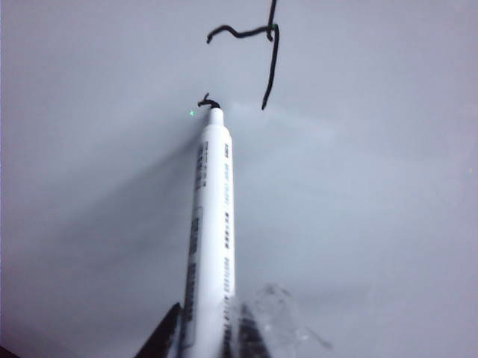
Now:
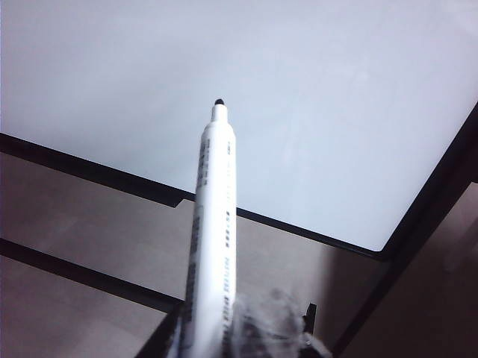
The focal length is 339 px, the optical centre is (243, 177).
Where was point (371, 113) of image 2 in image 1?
out of view
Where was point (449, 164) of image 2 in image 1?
out of view
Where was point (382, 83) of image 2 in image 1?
out of view
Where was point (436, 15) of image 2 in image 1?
out of view
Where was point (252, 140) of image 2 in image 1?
out of view
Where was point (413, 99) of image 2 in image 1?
out of view
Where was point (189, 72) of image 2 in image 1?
out of view
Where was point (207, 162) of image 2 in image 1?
moved
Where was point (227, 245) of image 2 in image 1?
on the gripper
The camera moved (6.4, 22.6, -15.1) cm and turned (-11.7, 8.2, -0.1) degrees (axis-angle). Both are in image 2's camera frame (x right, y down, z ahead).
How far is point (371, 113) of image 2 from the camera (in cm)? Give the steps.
Match in image 1: out of view, so can't triangulate
Depth ≈ 38.0 cm
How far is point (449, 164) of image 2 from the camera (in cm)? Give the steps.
Match in image 1: out of view, so can't triangulate
Depth ≈ 38.5 cm
